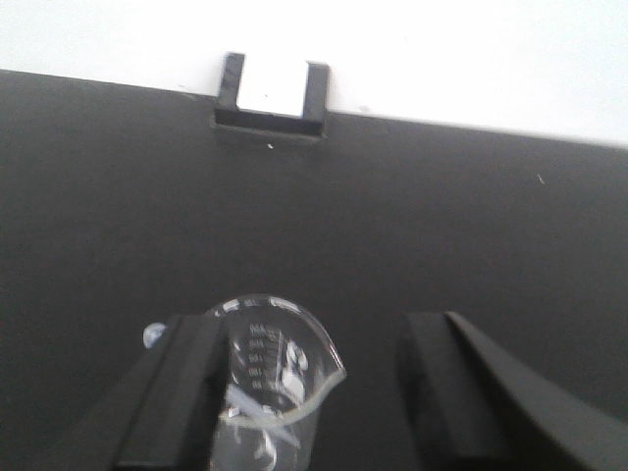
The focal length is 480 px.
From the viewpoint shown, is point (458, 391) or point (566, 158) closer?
point (458, 391)

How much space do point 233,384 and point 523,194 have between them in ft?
1.41

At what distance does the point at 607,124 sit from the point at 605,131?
0.01m

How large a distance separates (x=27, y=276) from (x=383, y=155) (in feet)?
1.36

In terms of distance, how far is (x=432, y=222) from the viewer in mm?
518

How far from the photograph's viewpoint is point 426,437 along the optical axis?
93 mm

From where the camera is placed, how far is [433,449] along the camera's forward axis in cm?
8.8

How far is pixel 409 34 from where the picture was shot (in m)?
0.64

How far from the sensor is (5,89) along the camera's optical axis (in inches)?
26.54

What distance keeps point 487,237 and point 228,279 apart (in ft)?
0.88

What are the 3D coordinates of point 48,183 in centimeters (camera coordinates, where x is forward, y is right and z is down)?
(50.8, -27.6, -3.9)

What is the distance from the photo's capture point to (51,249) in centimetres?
43.0

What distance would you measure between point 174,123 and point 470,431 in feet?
2.04

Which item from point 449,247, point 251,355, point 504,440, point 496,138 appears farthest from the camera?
point 496,138

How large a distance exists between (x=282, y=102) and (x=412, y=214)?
0.24m

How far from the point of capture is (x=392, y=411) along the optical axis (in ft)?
1.09

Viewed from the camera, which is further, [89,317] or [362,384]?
[89,317]

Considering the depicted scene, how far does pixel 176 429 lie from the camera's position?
77 millimetres

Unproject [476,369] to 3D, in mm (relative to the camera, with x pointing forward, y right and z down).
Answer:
(92, 31, 28)

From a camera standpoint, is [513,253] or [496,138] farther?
[496,138]

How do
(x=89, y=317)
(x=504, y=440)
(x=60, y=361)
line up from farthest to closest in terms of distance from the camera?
(x=89, y=317)
(x=60, y=361)
(x=504, y=440)

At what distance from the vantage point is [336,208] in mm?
522

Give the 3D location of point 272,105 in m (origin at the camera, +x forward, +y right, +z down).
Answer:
(0.640, -0.055, -0.153)
